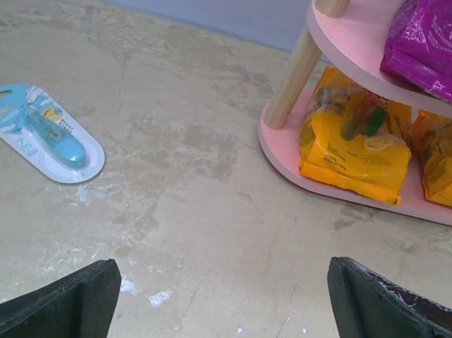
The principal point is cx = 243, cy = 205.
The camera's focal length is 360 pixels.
Estimate the packet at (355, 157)'s position minus the fingertip point, component-wise along the camera axes x right, y up, z backward, in cm. Answer: (14.3, 8.3, -28.9)
